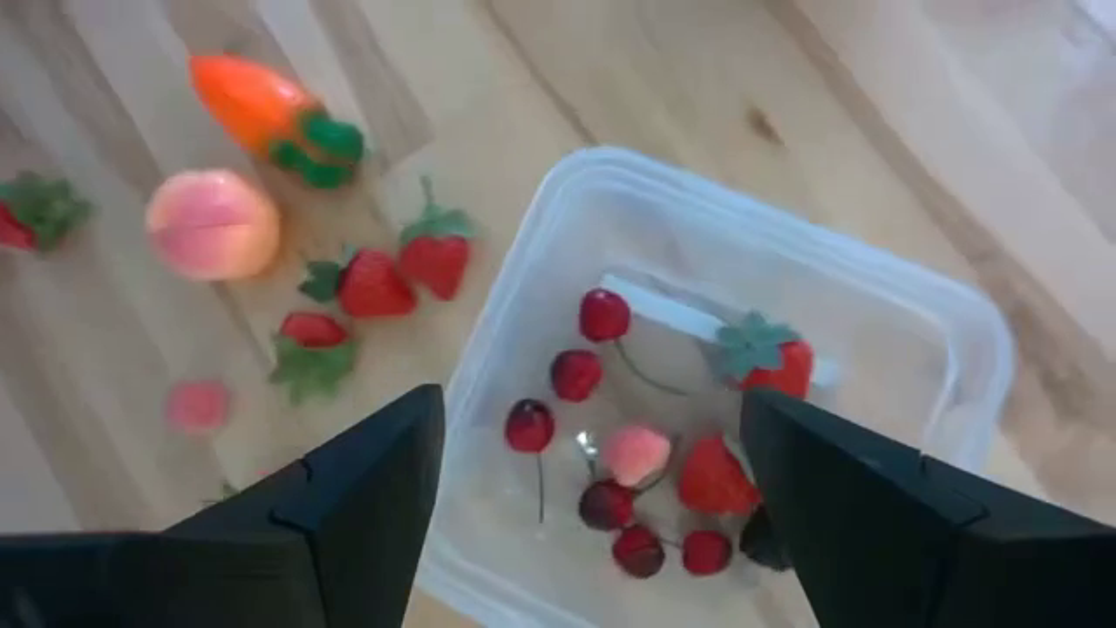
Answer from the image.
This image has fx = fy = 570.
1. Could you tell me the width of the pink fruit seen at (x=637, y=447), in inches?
1.1
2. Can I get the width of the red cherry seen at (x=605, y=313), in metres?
0.023
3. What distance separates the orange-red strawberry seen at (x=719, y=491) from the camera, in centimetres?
23.9
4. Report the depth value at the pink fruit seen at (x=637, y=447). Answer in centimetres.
24.6
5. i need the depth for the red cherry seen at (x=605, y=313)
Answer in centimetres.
25.3
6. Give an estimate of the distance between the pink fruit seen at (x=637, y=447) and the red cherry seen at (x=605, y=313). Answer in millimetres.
60
